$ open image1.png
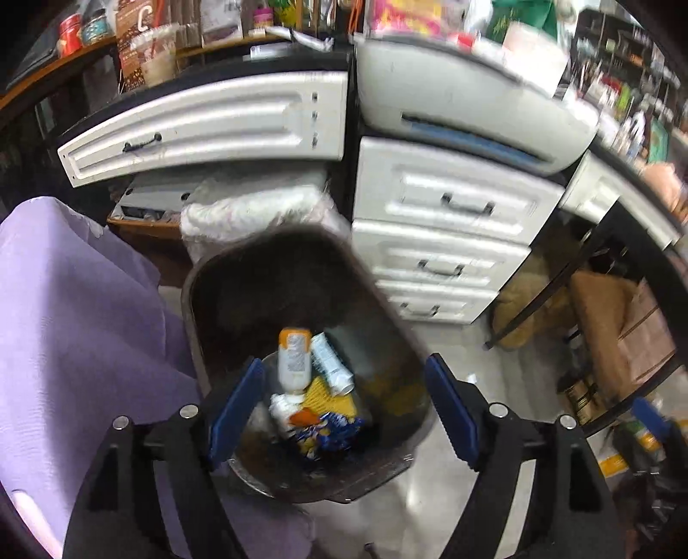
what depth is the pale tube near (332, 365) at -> 48.2cm
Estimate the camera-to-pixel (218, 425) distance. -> 6.8cm
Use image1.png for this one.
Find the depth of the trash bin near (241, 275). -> 34.5cm
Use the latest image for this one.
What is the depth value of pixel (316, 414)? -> 44.7cm
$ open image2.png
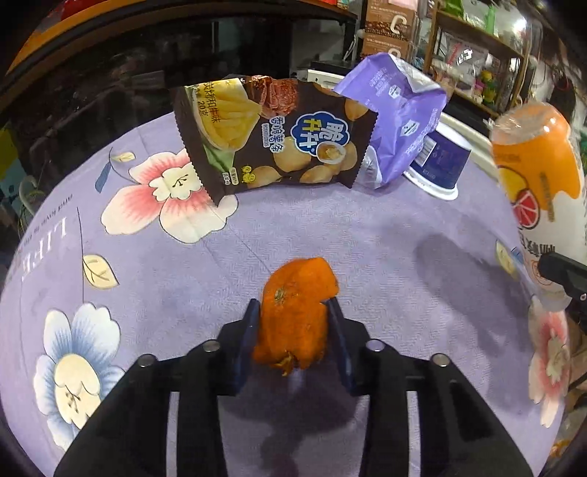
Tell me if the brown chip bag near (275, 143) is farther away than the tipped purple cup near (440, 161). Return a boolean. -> false
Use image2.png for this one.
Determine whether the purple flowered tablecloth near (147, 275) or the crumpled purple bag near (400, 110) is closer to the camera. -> the purple flowered tablecloth
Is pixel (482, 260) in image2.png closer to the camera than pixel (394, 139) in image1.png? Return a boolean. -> true
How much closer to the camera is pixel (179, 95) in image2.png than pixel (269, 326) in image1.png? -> 36.8cm
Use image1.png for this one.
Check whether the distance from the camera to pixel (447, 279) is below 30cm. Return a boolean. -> false
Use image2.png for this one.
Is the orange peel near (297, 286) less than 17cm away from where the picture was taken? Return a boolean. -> true
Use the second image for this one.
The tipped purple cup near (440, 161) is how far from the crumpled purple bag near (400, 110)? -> 6.6cm
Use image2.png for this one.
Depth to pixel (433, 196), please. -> 19.7cm
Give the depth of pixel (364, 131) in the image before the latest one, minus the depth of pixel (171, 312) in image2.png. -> 24.4cm
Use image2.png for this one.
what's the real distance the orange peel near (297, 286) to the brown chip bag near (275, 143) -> 10.0cm
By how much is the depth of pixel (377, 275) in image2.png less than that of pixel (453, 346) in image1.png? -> 67.1cm
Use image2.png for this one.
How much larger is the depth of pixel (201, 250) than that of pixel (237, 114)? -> 2.4cm
